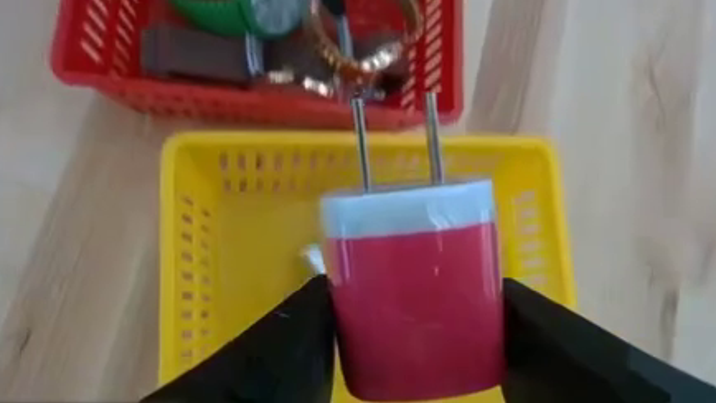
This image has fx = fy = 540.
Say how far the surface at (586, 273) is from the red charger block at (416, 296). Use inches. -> 8.4 inches or so.
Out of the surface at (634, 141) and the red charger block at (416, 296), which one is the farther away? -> Looks like the surface at (634, 141).
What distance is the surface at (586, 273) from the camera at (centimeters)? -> Roughly 27.0 centimeters.
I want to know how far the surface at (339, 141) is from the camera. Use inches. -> 7.8 inches, roughly.
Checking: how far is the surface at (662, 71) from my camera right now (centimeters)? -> The camera is 30.7 centimeters from the surface at (662, 71).
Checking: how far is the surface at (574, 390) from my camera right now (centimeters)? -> 7.0 centimeters from the camera.
